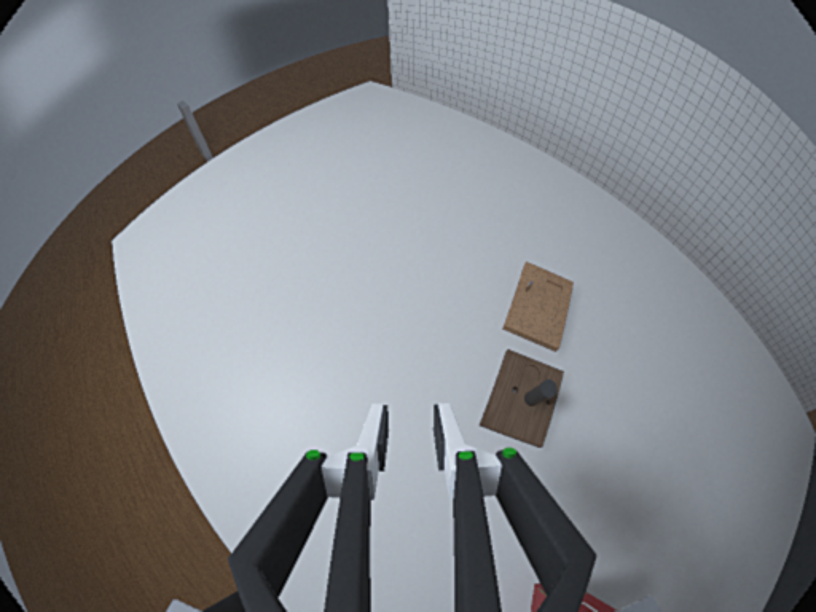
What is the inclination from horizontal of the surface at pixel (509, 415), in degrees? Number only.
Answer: 0
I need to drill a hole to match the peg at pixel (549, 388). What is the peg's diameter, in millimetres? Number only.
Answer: 21
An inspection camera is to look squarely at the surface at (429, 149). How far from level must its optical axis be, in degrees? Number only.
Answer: 90
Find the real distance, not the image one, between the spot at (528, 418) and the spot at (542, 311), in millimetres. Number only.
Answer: 158
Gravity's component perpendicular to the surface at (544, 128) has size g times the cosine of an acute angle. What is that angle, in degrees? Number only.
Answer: 90
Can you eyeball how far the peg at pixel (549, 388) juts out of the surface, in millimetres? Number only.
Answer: 56
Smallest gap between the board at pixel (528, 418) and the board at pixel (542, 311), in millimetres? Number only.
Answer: 28
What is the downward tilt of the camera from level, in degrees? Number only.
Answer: 62
